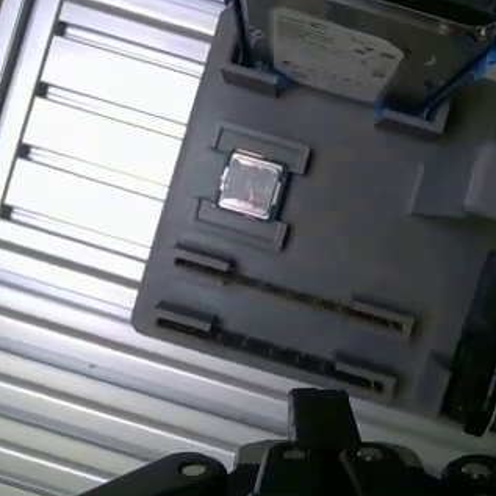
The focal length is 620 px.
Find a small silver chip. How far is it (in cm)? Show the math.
Pixel: (251, 186)
Edges: (242, 213), (261, 156)
Span in the image = sqrt((261 - 242)^2 + (213 - 156)^2) = 60 px
Actual span ≈ 3.4 cm
Depth = focal length * actual span / span in the image = 620 * 3.4 / 60 = 35.1 cm
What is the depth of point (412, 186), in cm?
36.9
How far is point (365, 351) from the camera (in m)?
0.370
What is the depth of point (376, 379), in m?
0.352
